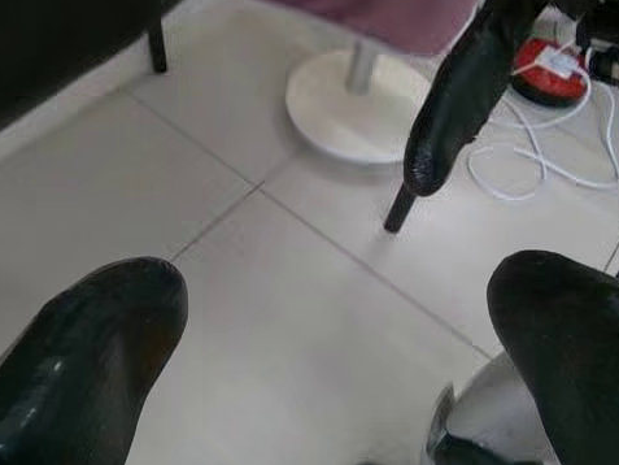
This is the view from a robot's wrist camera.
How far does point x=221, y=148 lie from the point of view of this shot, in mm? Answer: 995 mm.
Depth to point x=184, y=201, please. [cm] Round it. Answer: 90 cm.
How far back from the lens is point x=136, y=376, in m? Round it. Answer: 0.08 m.
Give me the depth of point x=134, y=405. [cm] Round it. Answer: 8 cm.
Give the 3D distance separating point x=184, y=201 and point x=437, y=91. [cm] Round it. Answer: 76 cm.
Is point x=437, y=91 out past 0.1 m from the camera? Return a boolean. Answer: True
